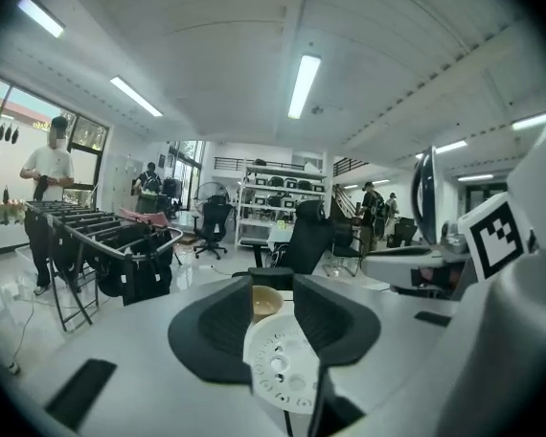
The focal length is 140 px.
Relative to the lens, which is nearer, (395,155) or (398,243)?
(398,243)

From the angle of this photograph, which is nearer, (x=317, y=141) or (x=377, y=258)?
(x=377, y=258)

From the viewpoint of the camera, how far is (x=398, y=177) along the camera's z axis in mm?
4074

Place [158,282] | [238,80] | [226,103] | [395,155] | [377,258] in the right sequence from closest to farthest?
[377,258]
[158,282]
[238,80]
[226,103]
[395,155]

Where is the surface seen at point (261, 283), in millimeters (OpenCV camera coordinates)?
(-62, 337, 721)

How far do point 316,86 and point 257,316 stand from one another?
262.3cm

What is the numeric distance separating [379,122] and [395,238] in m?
2.450

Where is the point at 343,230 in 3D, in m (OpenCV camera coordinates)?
(1.286, 0.232, 2.493)

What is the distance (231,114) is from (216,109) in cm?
30.8

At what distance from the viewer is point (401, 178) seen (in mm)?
3989

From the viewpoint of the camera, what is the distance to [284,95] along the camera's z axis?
1868mm

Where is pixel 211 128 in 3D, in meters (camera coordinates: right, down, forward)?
(-1.569, -2.241, 3.085)

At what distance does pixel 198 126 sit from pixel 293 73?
2559 millimetres

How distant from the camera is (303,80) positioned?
1.215 metres

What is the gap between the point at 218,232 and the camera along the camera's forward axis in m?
2.465

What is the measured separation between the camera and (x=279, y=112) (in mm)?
2238

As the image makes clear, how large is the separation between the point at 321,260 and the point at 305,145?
110.90 inches

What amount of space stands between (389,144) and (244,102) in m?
3.550

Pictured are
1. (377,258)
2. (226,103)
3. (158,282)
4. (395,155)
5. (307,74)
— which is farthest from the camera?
(395,155)

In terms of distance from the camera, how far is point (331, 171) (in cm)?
346.7

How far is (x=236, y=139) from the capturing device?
10.670 feet

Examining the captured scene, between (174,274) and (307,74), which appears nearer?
(307,74)

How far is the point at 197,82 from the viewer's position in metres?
1.530
